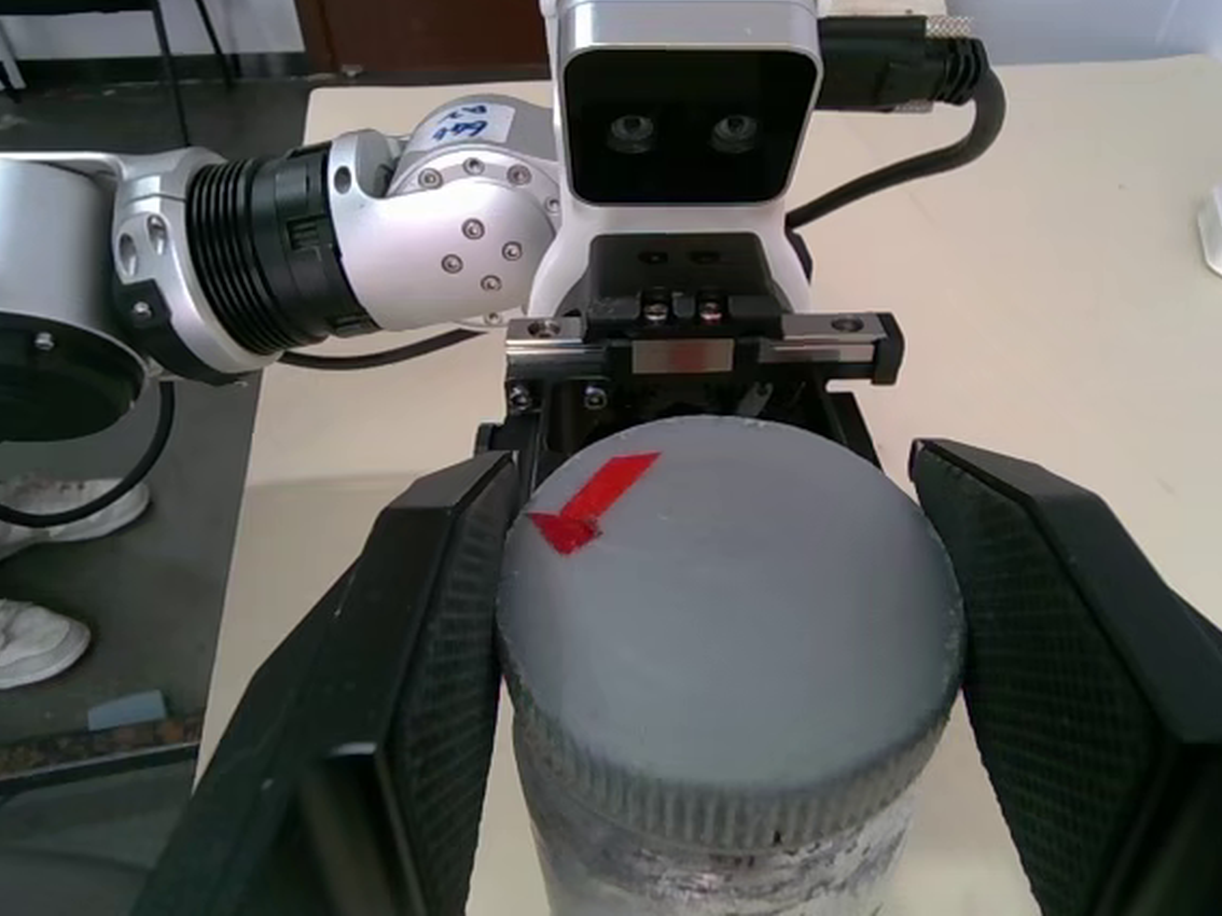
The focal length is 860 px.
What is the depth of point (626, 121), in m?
0.144
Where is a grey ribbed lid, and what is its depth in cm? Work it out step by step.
Location: (731, 669)
Edges: (501, 633), (960, 633)
Apparent span = 960 - 501 = 459 px
Real span ≈ 4.5 cm
Depth = focal length * real span / apparent span = 860 * 4.5 / 459 = 8.4 cm
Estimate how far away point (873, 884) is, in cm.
9.2
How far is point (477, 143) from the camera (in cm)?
23.4
